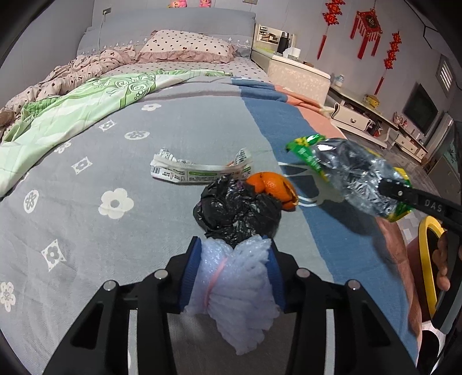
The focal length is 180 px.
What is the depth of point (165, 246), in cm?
16.0
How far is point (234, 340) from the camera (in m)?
0.082
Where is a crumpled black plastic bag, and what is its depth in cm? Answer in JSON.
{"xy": [237, 211], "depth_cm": 15.1}
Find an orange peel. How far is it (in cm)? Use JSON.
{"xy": [271, 186], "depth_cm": 18.8}
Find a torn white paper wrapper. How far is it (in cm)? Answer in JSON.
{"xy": [199, 170], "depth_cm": 20.1}
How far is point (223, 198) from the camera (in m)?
0.150
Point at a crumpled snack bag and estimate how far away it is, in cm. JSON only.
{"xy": [355, 176], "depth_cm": 14.8}
